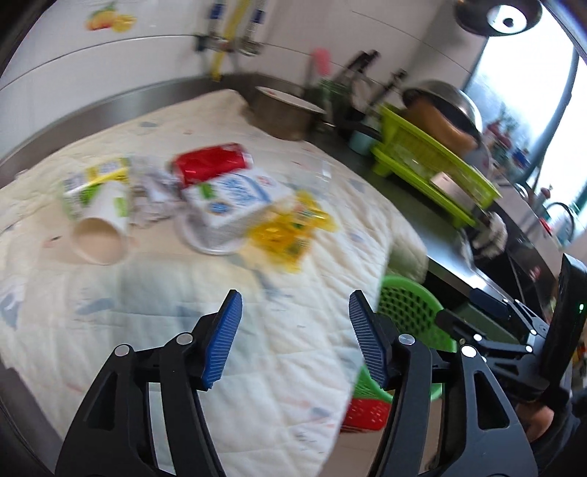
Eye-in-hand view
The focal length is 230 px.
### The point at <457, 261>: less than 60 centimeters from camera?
Yep.

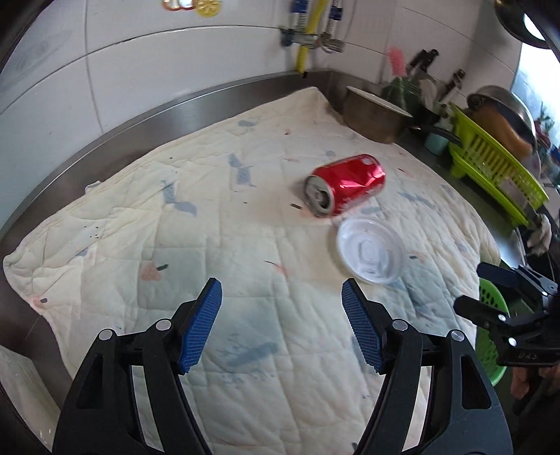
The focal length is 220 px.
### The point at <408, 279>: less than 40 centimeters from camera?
Yep.

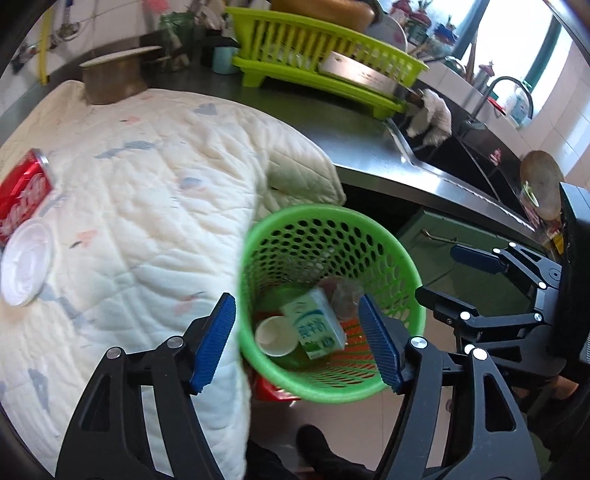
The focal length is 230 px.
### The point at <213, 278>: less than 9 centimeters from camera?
Nope.

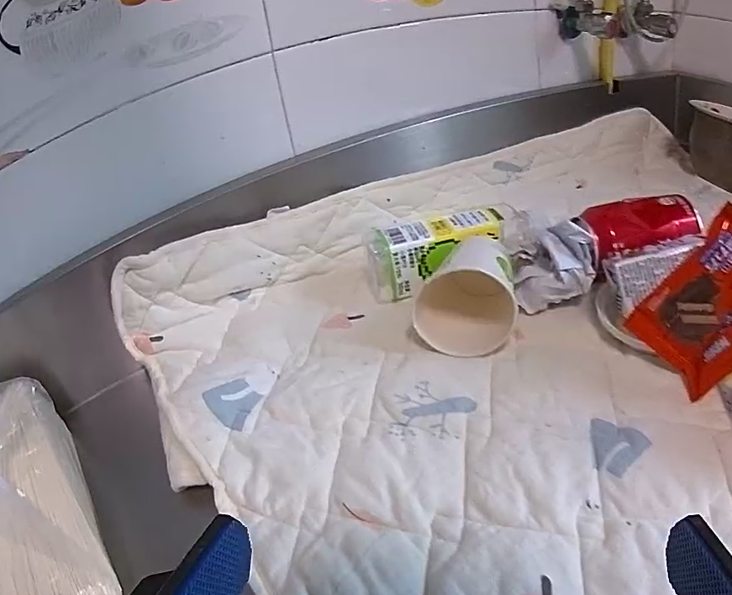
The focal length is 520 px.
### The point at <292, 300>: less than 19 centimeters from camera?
Nope.

